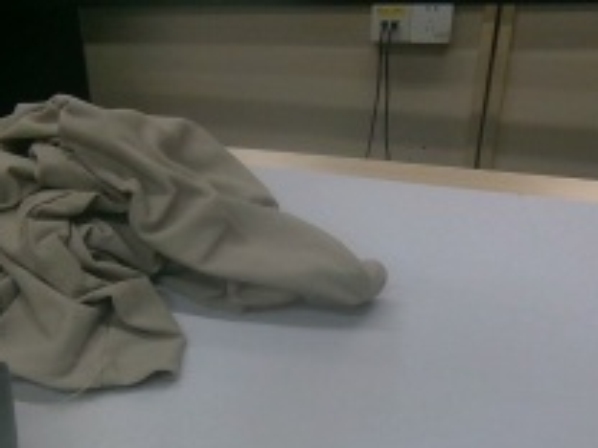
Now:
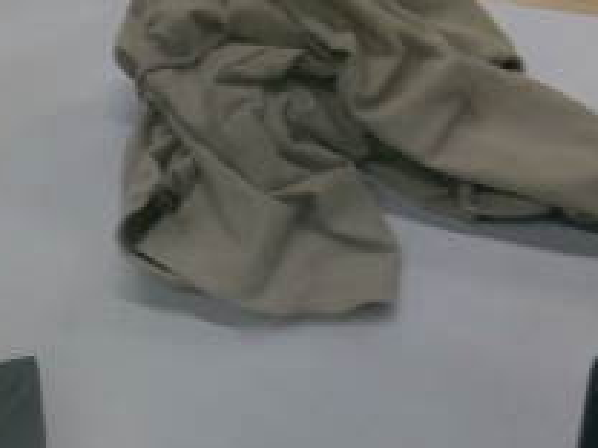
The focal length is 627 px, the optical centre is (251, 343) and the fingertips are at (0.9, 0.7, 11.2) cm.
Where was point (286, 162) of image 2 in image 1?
[87, 274]
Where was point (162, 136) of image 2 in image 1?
out of view
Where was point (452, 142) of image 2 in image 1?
[219, 253]
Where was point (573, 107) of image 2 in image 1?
[303, 225]
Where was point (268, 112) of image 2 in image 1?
[73, 239]
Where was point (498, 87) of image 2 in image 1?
[251, 215]
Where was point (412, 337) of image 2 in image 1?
[194, 396]
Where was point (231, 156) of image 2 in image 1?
[42, 272]
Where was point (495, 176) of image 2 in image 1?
[251, 274]
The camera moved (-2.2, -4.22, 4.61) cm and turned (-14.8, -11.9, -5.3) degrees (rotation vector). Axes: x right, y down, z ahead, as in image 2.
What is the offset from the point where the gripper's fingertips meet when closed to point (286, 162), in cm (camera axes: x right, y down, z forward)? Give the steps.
In image 1: (87, 274)
Lens distortion: small
With the camera's turn undone = (87, 274) rotated by (14.8, 11.9, 5.3) degrees = (230, 96)
Shift in y = 96 - 162 = -66 px
Pixels from centre = 96 - 343 = -247 px
Depth = (focal length * move down - pixels from centre * move ahead) / shift = (627 * (-4.22) - (-247) * 4.61) / (-66) = (-2645.94 - (-1138.67)) / (-66) = -1507.27 / (-66) = 22.8 cm
Right of the camera = (x - centre x) * depth / focal length = (286 - 251) * 22.8 / 627 = 1.3 cm
Down from the camera = (y - centre y) * depth / focal length = (162 - 343) * 22.8 / 627 = -6.6 cm
From the fingertips = (right, down, depth) - fingertips = (1.3, -6.6, 22.8) - (0.9, 0.7, 11.2) = (0.4, -7.3, 11.6) cm
Would closing now pinch that exact spot? no
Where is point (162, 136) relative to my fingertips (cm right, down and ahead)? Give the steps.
In image 1: out of view, so can't triangulate
Estimated depth ~ 26.5 cm
Right of the camera = (x - centre x) * depth / focal length = (162 - 251) * 26.5 / 627 = -3.8 cm
Down from the camera = (y - centre y) * depth / focal length = (136 - 343) * 26.5 / 627 = -8.7 cm
From the fingertips = (right, down, depth) - fingertips = (-3.8, -8.7, 26.5) - (0.9, 0.7, 11.2) = (-4.7, -9.4, 15.3) cm
Would closing now pinch that exact spot? no
